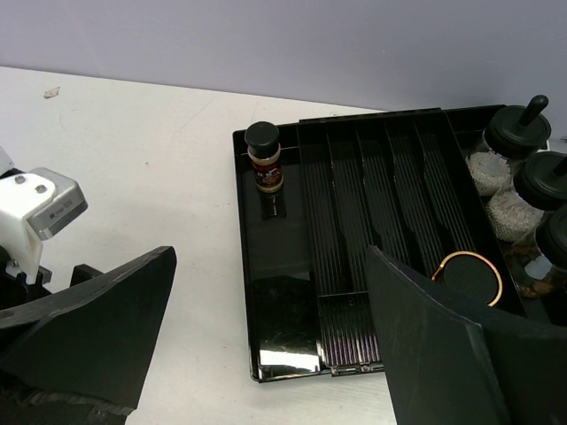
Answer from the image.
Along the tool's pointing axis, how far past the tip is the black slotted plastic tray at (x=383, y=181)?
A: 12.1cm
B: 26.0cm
B
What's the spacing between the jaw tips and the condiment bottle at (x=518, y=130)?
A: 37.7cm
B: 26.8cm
A
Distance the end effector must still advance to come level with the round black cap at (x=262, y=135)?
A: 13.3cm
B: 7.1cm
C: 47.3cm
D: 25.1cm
D
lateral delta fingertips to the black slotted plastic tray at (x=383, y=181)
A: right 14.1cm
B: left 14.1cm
A
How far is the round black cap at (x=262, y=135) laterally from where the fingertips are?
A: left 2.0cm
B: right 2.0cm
A
